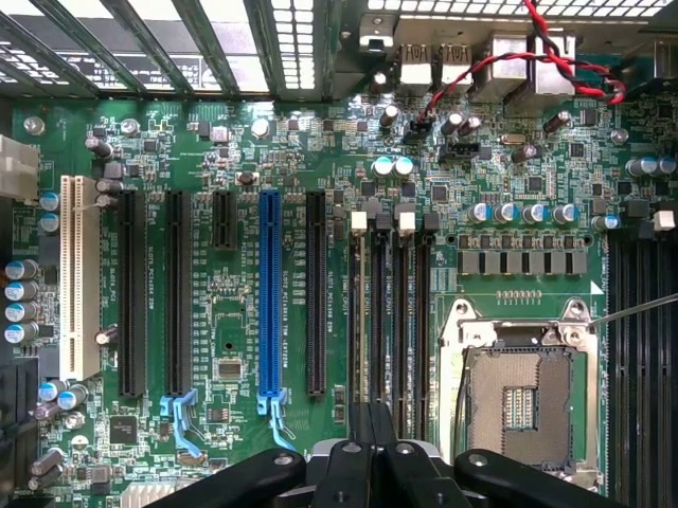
**Question:** Which is nearer to the camera, would you say: the spot at pixel [236, 40] or the spot at pixel [274, 455]?
**Answer:** the spot at pixel [274, 455]

**Question:** Could you estimate how far the spot at pixel [109, 298] is from the camera? Say it as you would aloud.
**Answer:** nineteen centimetres

**Question:** Looking at this photo, what's the depth of the spot at pixel [650, 207]? Say it as you would aloud.
**Answer:** twenty centimetres

**Question:** The spot at pixel [498, 372]: less than 11 centimetres from camera?
**Answer:** no

**Question:** How far is the spot at pixel [374, 261] from me, looking through this camera? Say it as you would aloud.
**Answer:** nineteen centimetres

**Question:** What is the depth value of the spot at pixel [578, 201]? Say it as you would aloud.
**Answer:** twenty centimetres

**Question:** how far is the spot at pixel [498, 372] from the spot at pixel [274, 455] in real life
Say it as you would aloud.
**Answer:** fourteen centimetres

